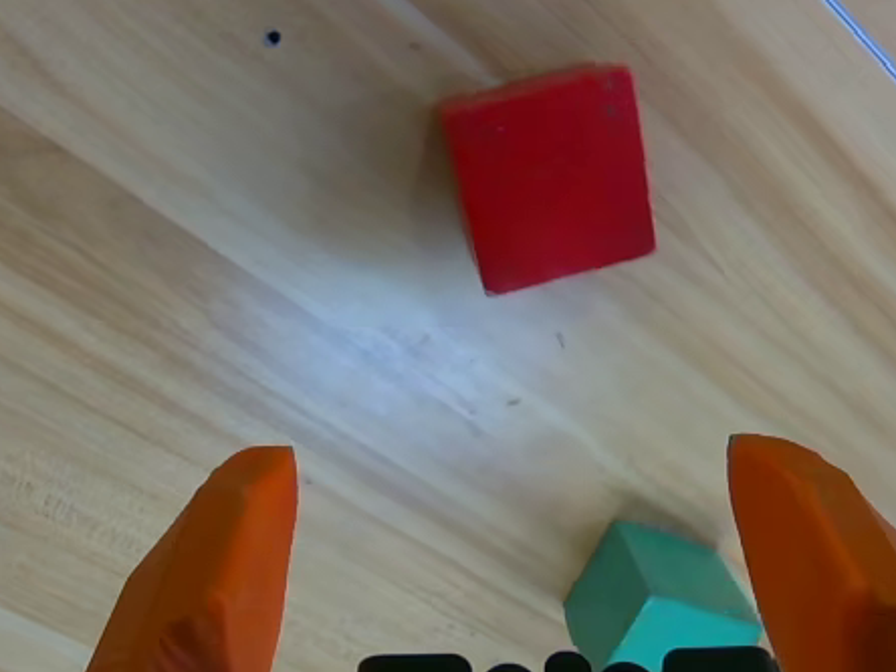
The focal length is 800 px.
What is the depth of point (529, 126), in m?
0.164
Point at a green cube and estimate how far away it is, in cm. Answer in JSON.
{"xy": [656, 592], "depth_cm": 22.6}
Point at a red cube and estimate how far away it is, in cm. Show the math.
Pixel: (549, 156)
Endpoints: (461, 200), (643, 154)
Size in pixels = √((643 - 461)² + (200 - 154)²) = 188 px
True size ≈ 4.0 cm
Distance from the camera = focal length × true size / size in pixels = 800 × 4.0 / 188 = 17.0 cm
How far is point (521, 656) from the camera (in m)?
0.283
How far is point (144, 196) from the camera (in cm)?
20.1
